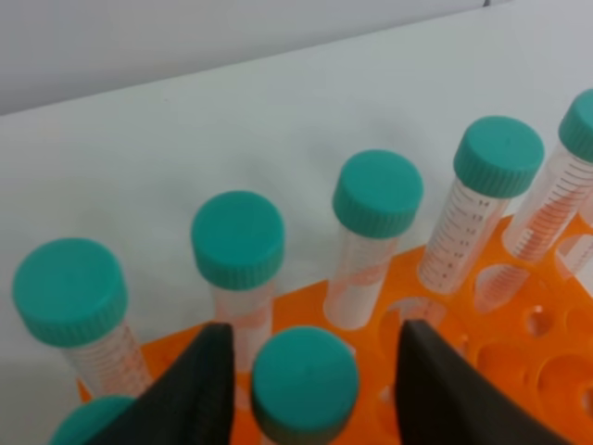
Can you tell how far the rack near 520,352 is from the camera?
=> approx. 201 millimeters
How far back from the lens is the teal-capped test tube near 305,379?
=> approx. 102 millimeters
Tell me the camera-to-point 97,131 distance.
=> approx. 305 millimeters
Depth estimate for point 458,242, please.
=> approx. 173 millimeters
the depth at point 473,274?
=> approx. 208 millimeters
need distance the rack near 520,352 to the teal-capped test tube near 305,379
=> approx. 126 millimeters
